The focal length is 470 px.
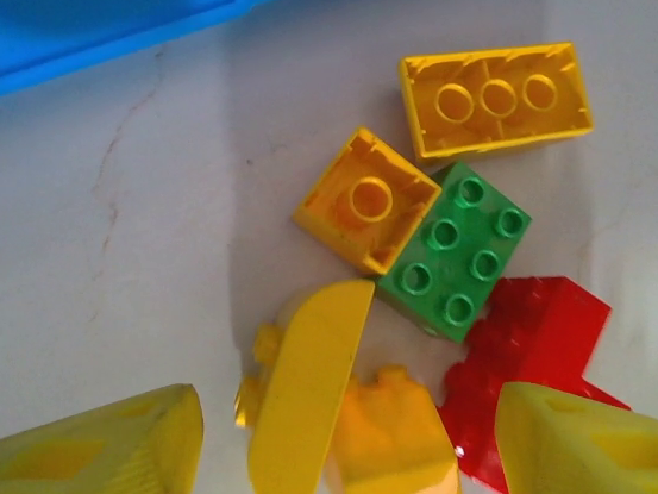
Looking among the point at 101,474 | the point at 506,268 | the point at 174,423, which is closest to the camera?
the point at 101,474

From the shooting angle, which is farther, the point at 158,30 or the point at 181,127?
the point at 181,127

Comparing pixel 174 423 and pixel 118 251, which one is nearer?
pixel 174 423

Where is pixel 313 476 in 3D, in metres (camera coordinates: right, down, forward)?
(-0.004, 0.056, 0.116)

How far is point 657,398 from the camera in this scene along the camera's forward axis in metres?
0.176

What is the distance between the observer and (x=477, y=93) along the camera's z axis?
0.146 meters

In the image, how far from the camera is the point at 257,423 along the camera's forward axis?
115 mm

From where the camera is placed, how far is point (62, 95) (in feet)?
0.461

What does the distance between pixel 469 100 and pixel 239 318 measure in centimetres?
9.9

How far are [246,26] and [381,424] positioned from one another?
132 millimetres

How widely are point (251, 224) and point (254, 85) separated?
0.152ft

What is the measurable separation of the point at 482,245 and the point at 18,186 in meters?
0.139

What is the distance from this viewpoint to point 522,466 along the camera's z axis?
8.2 centimetres

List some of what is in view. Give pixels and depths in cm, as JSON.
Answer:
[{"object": "yellow lego", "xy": [299, 426], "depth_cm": 11.7}]

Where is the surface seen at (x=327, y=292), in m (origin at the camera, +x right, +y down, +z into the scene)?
(0.000, 0.012, 0.121)

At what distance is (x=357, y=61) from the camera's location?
161 mm

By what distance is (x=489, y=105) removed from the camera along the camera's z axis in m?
0.151

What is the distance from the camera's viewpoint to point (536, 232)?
0.170 metres
